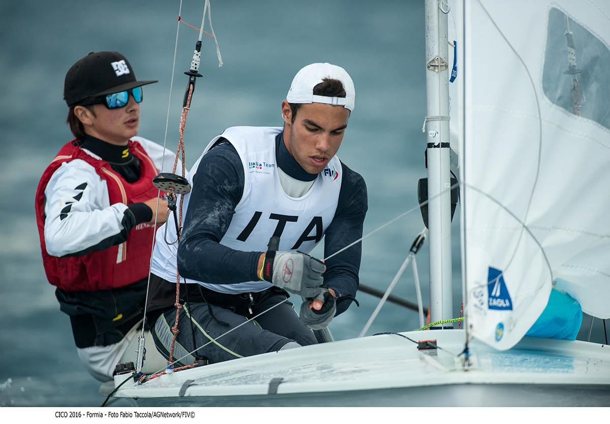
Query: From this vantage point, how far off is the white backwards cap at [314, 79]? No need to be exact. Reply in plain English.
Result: From the viewpoint of this photo, the white backwards cap at [314, 79] is 9 ft away.
